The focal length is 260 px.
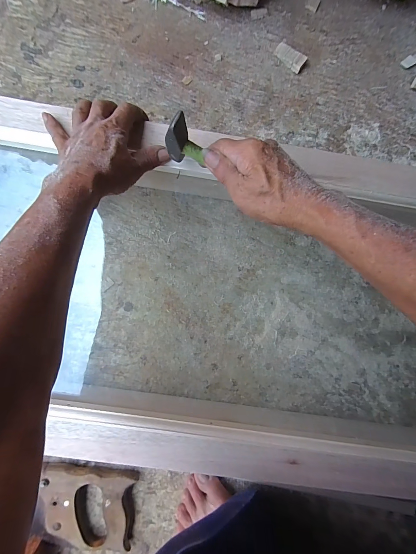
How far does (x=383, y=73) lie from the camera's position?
0.493m

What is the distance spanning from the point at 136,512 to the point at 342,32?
92.1cm

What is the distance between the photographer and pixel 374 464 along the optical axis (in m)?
0.333

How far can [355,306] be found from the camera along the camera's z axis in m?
0.459

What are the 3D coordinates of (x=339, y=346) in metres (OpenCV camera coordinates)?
(0.227, 0.119, 0.454)

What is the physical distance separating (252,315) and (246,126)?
33.8cm

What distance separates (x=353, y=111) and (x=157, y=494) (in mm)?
750

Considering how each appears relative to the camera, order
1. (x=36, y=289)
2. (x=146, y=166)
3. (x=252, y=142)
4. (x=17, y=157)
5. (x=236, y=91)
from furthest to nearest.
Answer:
(x=236, y=91) > (x=17, y=157) > (x=146, y=166) > (x=252, y=142) > (x=36, y=289)

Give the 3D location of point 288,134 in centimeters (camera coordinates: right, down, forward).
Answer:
(14.6, -25.8, 47.7)

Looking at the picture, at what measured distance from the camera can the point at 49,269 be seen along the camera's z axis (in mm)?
204

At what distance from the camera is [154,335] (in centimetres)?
44.4

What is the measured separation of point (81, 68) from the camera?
468 millimetres

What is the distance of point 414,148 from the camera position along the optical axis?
483 mm

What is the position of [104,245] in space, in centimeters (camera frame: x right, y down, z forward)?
(-17.6, -5.4, 44.9)

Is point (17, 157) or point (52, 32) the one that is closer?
point (17, 157)

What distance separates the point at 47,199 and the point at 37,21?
48.2 centimetres

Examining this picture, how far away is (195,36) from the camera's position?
0.481 meters

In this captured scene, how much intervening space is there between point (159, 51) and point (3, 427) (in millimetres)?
591

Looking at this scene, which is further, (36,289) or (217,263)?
(217,263)

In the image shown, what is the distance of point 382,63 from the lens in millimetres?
494

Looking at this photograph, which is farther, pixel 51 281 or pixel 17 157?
pixel 17 157

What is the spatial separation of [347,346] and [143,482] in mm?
409

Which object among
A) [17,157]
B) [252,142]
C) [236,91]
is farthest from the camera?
[236,91]
